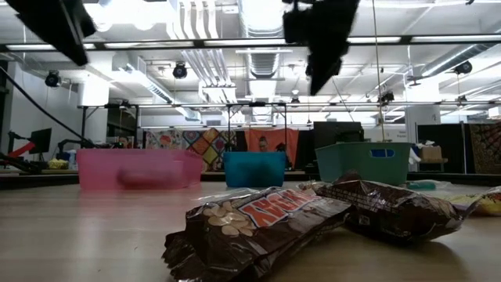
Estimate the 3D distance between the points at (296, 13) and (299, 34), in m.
0.04
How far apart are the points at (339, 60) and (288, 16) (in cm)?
13.1
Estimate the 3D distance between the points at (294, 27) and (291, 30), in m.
0.01
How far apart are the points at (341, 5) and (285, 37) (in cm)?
13.2
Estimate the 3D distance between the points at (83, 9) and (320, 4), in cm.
29.0
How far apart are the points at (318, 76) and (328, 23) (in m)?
0.08
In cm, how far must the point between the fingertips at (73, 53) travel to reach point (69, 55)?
1.2
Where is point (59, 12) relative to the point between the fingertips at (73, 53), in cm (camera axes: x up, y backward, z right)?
3.0, 1.7, 0.0
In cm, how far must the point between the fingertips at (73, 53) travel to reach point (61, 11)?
3.5
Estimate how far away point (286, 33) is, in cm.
44.7
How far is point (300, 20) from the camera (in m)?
0.42
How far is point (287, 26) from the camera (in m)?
0.43
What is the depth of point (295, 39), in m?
0.47
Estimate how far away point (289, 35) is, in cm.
45.4
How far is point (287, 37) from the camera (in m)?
0.46
